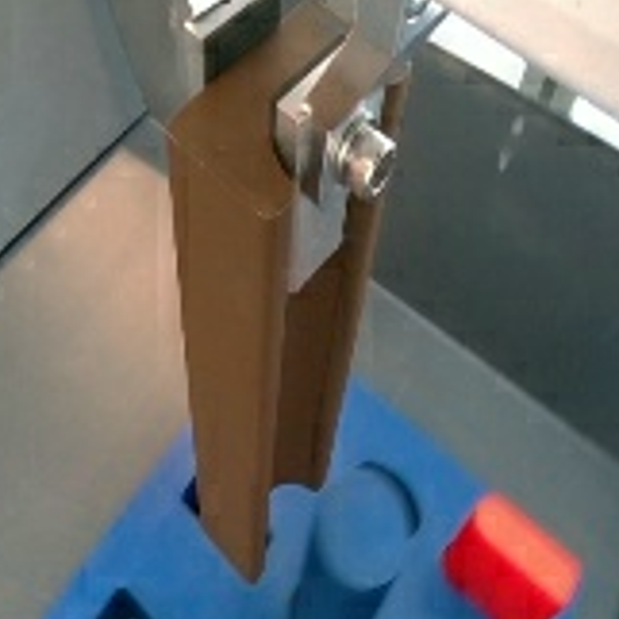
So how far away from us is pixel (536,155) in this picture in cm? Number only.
41.4
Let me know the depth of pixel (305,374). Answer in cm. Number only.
19.4
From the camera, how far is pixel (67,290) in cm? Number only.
47.3
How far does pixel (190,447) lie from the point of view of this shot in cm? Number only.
36.9
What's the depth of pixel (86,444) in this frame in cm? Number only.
41.4
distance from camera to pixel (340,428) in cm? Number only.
38.8
